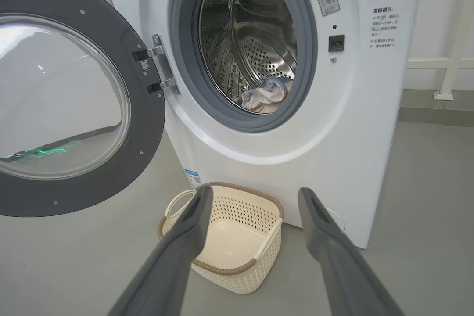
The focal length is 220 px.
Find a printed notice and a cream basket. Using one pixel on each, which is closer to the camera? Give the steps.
Printed notice: pixel (386, 18), depth ~ 24.9 cm
Cream basket: pixel (255, 215), depth ~ 58.2 cm
Compare the depths: 24.9 < 58.2
Answer: printed notice
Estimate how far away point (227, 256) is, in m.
0.556
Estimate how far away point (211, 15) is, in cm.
56.8
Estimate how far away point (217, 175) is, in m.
0.628
